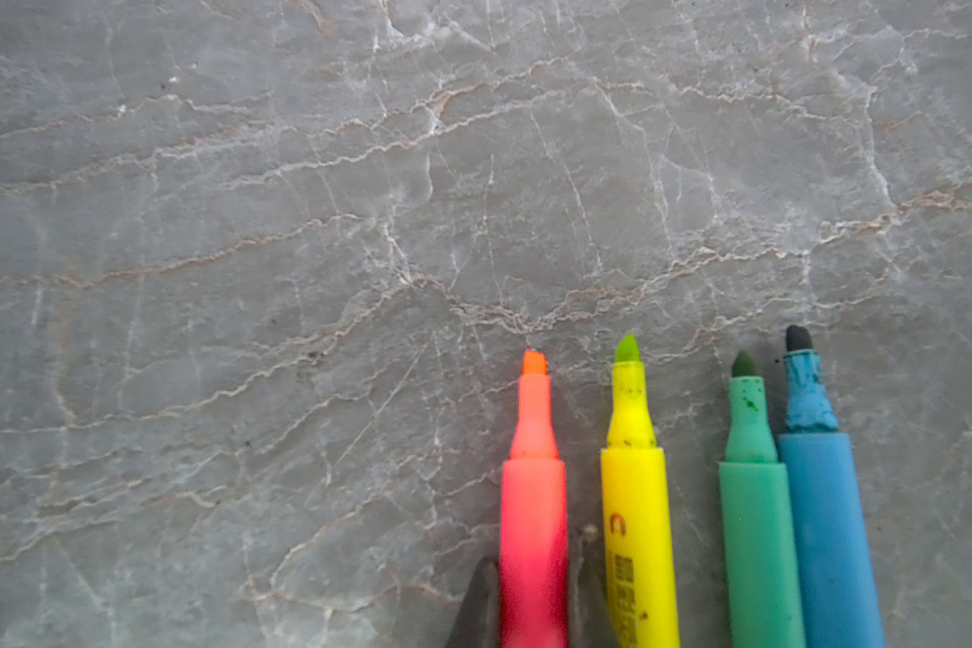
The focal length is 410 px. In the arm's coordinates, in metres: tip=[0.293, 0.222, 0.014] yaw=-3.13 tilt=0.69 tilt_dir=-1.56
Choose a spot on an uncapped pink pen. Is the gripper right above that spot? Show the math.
Uncapped pink pen: pixel (532, 503)
Spot straight below the gripper: (526, 583)
Error right in the picture ≈ 0.002 m
Error up in the picture ≈ 0.017 m
Picture right, in the arm's axes = (cos(yaw), sin(yaw)) = (cos(-3.13), sin(-3.13)) = (-1.000, -0.012)
Picture up, in the arm's axes = (-sin(yaw), cos(yaw)) = (0.012, -1.000)
Move = error right * picture right + error up * picture up = 0.002 * (-1.000, -0.012) + 0.017 * (0.012, -1.000) = (-0.002, -0.017) m
New position = tip + move = (0.293, 0.222) + (-0.002, -0.017) = (0.291, 0.205) m
Length of the move = sqrt((-0.002)^2 + (-0.017)^2) = 0.017 m
Lined up (within 0.02 m)? 0.017 < 0.02, so yes
